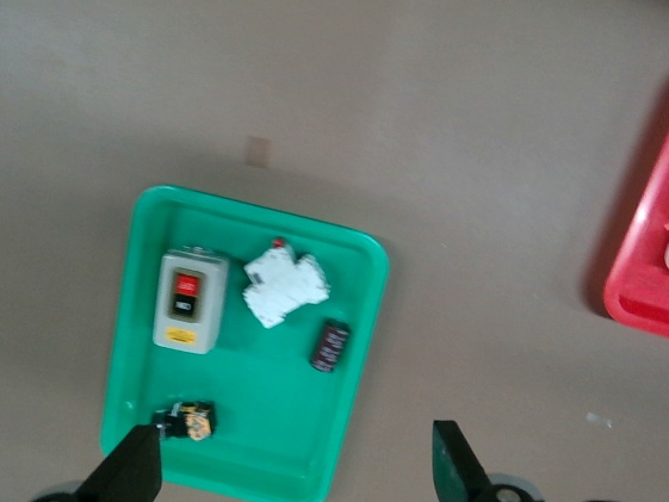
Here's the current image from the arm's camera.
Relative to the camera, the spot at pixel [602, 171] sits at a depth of 18.4 in.
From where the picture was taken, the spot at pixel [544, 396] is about 20.3 in away.
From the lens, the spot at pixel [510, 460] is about 20.9 in away.
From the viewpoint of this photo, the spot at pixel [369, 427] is 20.9 in away.
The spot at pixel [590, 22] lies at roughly 17.4 in from the camera.
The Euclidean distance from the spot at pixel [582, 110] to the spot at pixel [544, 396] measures 12.1 in.
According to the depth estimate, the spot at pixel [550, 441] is 20.7 in from the camera.
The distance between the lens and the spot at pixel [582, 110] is 18.0 in.
